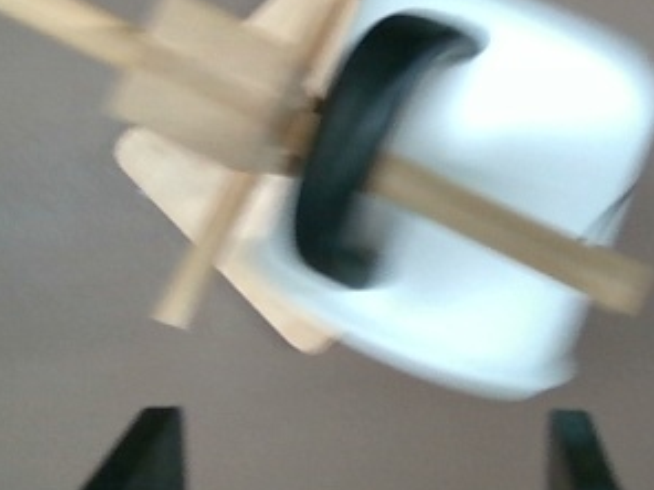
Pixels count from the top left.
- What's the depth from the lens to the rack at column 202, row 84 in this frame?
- 156 millimeters
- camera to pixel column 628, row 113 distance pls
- 205 millimeters
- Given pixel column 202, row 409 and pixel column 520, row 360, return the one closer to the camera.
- pixel column 520, row 360
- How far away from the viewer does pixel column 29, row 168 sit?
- 500 millimeters
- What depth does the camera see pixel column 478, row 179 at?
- 202 millimeters
